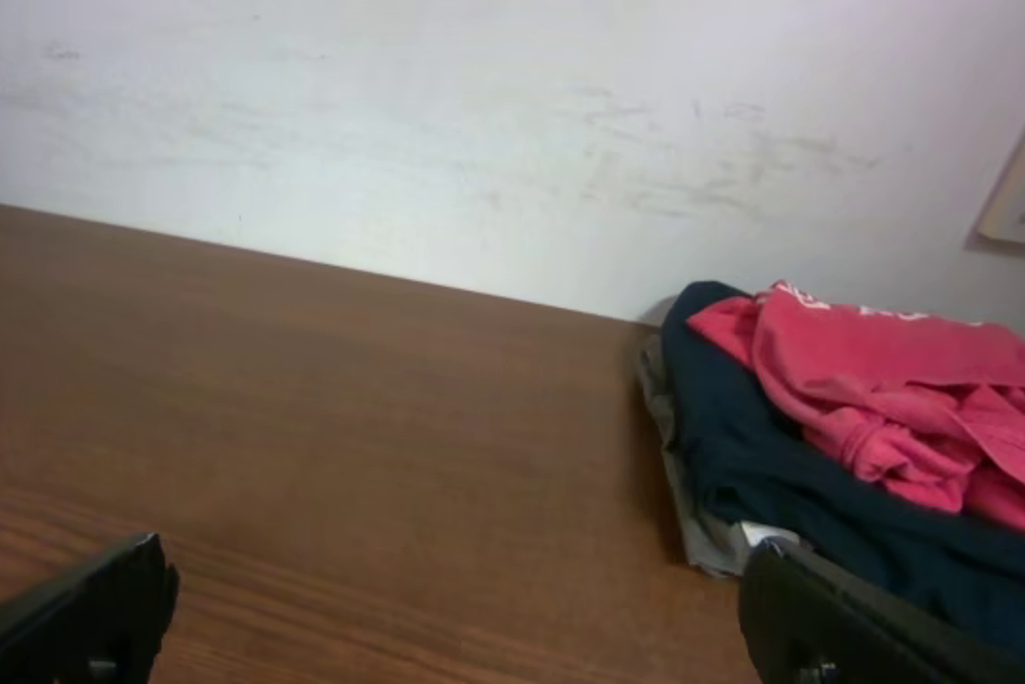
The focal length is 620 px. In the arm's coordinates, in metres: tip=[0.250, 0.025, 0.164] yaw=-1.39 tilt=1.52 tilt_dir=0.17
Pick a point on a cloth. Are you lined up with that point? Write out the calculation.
Cloth: at (982, 572)
Where the gripper would land if it went straight down: below the image
Offset right in the image ≈ 0.261 m
Offset up in the image ≈ 0.136 m
Image right, in the arm's axes = (cos(yaw), sin(yaw)) = (cos(-1.39), sin(-1.39)) = (0.180, -0.984)
Image up, in the arm's axes = (-sin(yaw), cos(yaw)) = (0.984, 0.180)
Move = offset right × image right + offset up × image up = 0.261 × (0.180, -0.984) + 0.136 × (0.984, 0.180) = (0.181, -0.232) m
Goal = tip + move = (0.250, 0.025) + (0.181, -0.232) = (0.431, -0.207) m
Length of the move = √(0.181² + (-0.232)²) = 0.294 m
Lined up (within 0.02 m)? 0.294 ≥ 0.02, so no
